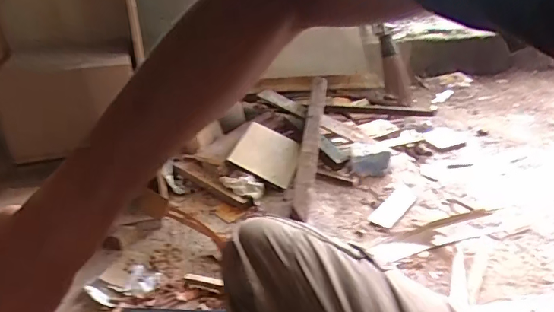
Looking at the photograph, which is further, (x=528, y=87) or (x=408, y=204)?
(x=528, y=87)

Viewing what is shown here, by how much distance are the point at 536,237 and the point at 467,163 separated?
409 millimetres

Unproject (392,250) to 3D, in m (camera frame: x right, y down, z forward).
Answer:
(0.286, 0.235, 1.103)

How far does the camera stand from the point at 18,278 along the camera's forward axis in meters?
0.316

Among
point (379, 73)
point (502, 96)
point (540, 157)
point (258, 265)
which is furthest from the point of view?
point (502, 96)

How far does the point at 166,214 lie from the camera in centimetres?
121.8

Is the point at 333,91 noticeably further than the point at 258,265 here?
Yes

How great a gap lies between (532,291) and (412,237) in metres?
0.282

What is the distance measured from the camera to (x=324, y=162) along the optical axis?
1419 millimetres

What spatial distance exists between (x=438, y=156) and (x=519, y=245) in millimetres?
485

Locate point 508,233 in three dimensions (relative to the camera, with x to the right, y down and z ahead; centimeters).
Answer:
(62.9, 21.0, 121.8)

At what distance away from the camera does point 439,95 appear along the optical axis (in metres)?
2.126

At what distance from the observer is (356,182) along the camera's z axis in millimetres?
1398

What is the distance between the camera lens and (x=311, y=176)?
137.4 cm

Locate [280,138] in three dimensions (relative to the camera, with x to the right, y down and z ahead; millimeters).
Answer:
(10, -61, 1519)

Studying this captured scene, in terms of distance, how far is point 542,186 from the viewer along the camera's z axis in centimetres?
144.6

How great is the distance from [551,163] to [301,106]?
89.9 centimetres

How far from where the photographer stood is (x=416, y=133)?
5.575ft

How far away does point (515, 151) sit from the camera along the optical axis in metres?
1.649

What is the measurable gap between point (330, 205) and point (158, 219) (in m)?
0.494

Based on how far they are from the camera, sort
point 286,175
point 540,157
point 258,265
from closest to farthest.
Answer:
point 258,265, point 286,175, point 540,157

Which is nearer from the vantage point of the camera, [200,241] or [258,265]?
[258,265]

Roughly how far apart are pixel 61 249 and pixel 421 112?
1790mm
